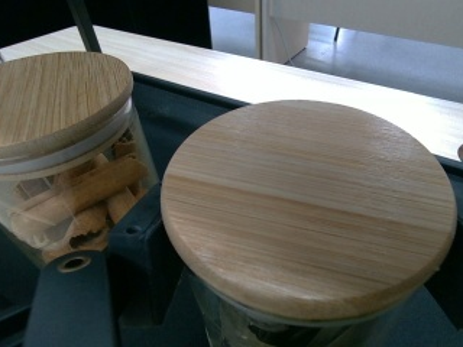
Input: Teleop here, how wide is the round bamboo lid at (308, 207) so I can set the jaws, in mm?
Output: Around 62 mm across.
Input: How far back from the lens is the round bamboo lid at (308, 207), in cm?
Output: Approximately 6.7 cm.
